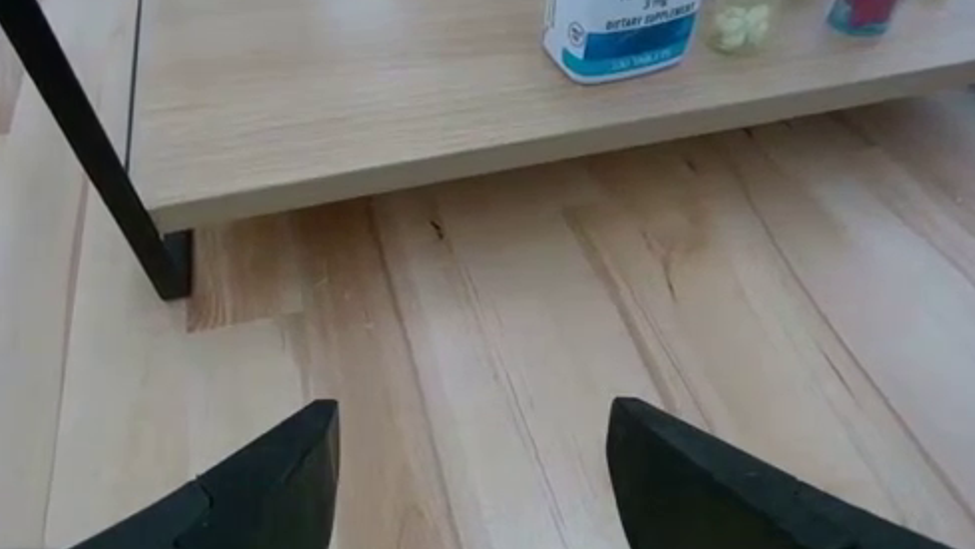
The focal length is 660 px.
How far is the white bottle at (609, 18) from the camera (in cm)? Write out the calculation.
Physical span ≈ 5.2 cm
Edges: (547, 18), (694, 18)
Apparent span = 694 − 547 = 147 px
Distance = focal length × physical span ÷ apparent span = 660 × 5.2 ÷ 147 = 23.3 cm
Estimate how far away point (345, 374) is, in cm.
22.9
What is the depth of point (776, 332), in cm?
23.2
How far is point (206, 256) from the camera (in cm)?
26.4
